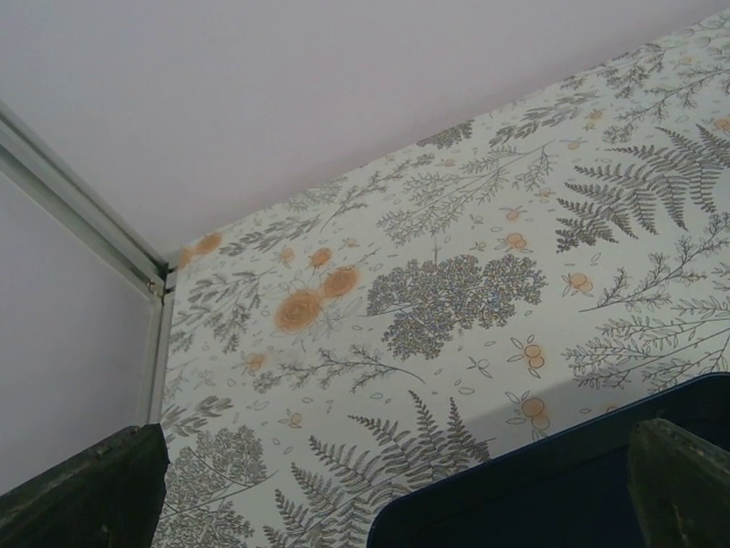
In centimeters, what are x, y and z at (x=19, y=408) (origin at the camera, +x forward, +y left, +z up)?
(34.3, 23.5, -9.1)

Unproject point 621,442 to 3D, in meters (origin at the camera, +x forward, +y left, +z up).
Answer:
(0.234, -0.125, -0.082)

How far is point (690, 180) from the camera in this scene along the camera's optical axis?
337 millimetres

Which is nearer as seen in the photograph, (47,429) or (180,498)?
(180,498)

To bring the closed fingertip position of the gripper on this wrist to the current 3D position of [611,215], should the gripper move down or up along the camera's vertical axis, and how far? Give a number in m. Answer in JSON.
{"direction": "up", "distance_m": 0.076}

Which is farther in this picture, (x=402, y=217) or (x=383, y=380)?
(x=402, y=217)

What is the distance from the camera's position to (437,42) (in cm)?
43.3

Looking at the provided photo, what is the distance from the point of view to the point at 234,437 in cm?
34.4

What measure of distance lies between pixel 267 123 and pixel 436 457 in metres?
0.329

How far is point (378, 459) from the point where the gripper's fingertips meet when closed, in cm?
21.6

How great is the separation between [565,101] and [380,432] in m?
0.337

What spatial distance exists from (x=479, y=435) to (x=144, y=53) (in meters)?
0.383

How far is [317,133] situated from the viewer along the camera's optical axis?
18.70 inches

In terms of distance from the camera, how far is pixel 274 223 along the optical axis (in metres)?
0.486

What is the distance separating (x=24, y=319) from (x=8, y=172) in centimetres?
12.7

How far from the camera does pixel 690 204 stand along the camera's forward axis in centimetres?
32.5

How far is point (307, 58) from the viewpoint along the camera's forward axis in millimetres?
426

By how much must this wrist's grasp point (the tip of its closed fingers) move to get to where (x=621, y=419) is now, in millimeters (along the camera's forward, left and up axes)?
(118, -108, -30)

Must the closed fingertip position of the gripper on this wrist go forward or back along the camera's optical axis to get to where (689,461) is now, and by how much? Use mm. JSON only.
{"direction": "back", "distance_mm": 22}

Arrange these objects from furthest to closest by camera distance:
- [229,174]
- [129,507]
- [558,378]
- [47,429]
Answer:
[229,174], [47,429], [558,378], [129,507]

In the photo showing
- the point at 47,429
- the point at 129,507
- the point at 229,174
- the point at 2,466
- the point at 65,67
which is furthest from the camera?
the point at 229,174

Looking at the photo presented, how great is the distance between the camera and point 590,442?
22.5 centimetres

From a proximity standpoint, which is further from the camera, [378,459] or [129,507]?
[378,459]

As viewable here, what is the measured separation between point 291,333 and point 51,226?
0.237 metres

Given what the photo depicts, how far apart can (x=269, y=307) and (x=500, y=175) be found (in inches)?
8.76

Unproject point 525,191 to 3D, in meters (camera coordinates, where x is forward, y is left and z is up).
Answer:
(0.390, -0.128, 0.066)

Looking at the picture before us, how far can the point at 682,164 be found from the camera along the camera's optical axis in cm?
34.8
